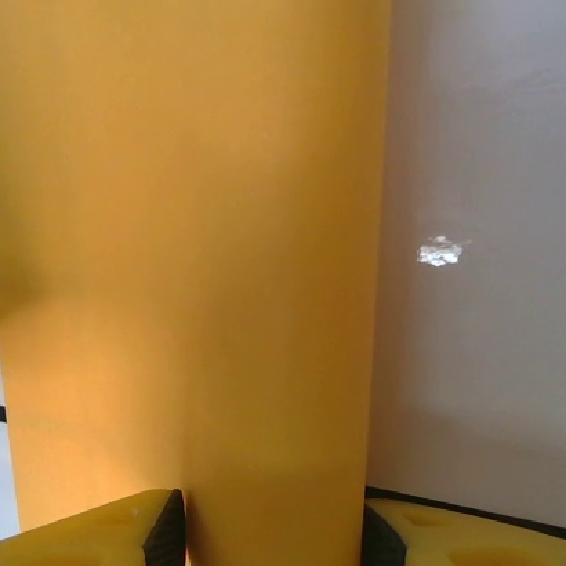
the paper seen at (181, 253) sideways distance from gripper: left by 14 millimetres
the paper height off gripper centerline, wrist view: up by 45 millimetres
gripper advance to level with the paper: 8 millimetres
